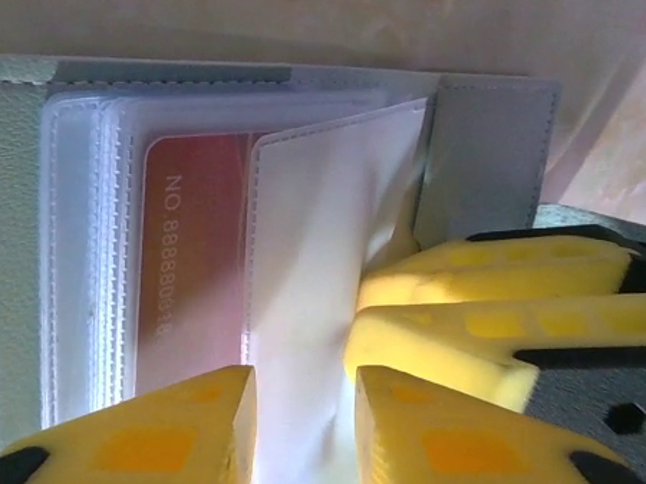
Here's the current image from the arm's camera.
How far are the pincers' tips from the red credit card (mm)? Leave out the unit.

25

